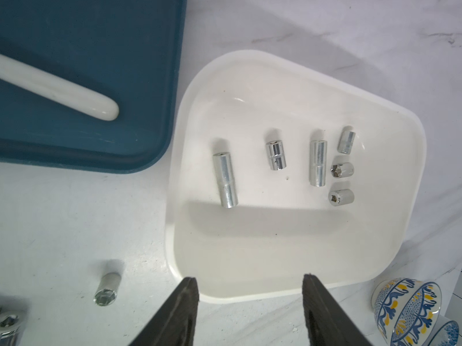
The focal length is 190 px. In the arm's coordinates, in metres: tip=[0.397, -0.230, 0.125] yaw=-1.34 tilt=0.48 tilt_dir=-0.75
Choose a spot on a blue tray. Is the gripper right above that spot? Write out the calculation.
Blue tray: at (48, 126)
Where the gripper would land: (200, 207)
Offset right in the image: about -0.101 m
Offset up in the image: about 0.071 m
Image right, in the arm's axes = (cos(yaw), sin(yaw)) = (cos(-1.34), sin(-1.34)) = (0.229, -0.973)
Image up, in the arm's axes = (-sin(yaw), cos(yaw)) = (0.973, 0.229)
Move = offset right * image right + offset up * image up = -0.101 * (0.229, -0.973) + 0.071 * (0.973, 0.229) = (0.046, 0.115) m
Target = tip + move = (0.397, -0.230) + (0.046, 0.115) = (0.443, -0.115) m
Length of the move = sqrt(0.046^2 + 0.115^2) = 0.124 m
Lined up (within 0.02 m)? 0.124 >= 0.02, so no
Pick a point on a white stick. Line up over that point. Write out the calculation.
White stick: at (39, 77)
Where the gripper would land: (200, 207)
Offset right in the image: about -0.095 m
Offset up in the image: about 0.098 m
Image right, in the arm's axes = (cos(yaw), sin(yaw)) = (cos(-1.34), sin(-1.34)) = (0.229, -0.973)
Image up, in the arm's axes = (-sin(yaw), cos(yaw)) = (0.973, 0.229)
Move = offset right * image right + offset up * image up = -0.095 * (0.229, -0.973) + 0.098 * (0.973, 0.229) = (0.074, 0.115) m
Target = tip + move = (0.397, -0.230) + (0.074, 0.115) = (0.471, -0.115) m
Length of the move = sqrt(0.074^2 + 0.115^2) = 0.137 m
Already lined up (within 0.02 m)? 0.137 >= 0.02, so no
